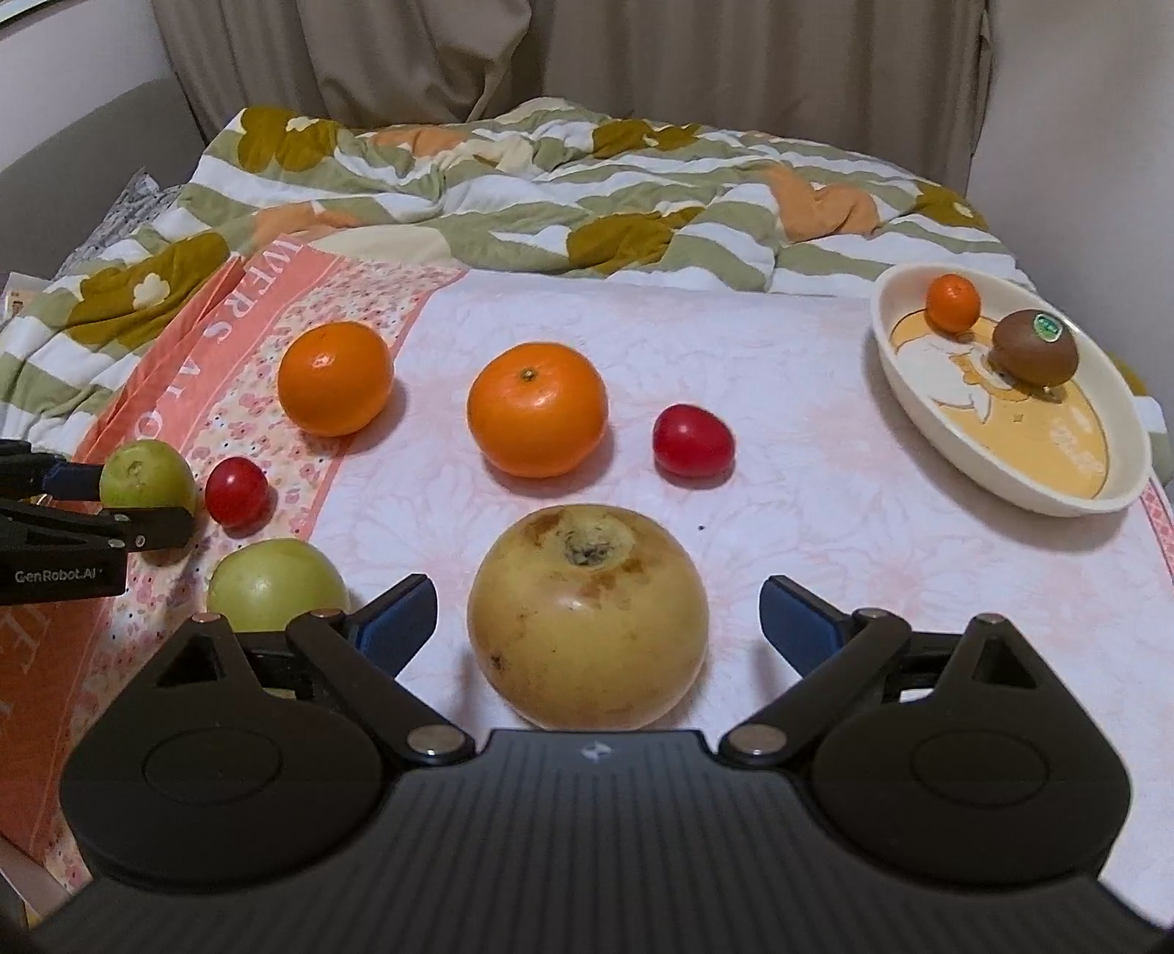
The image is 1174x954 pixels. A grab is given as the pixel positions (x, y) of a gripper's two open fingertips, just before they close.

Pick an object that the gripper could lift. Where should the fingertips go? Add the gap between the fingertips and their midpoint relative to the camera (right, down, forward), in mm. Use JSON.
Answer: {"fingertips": [[440, 639], [734, 612]], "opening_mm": 90, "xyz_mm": [-2, 53, 157]}

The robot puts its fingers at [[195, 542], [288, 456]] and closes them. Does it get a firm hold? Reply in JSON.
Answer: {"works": true}

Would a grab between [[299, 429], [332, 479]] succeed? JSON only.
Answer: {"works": false, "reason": "misses"}

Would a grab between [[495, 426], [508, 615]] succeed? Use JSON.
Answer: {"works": false, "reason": "finger_hits_object"}

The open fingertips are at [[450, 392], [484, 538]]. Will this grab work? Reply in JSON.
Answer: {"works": false, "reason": "slips"}

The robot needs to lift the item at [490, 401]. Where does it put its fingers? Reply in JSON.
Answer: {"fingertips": [[448, 444], [631, 417]]}

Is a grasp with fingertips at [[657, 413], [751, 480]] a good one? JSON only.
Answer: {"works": true}

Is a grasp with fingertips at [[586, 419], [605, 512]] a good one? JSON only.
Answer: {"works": false, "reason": "misses"}

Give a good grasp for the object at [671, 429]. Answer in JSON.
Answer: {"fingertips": [[643, 401], [753, 511]]}

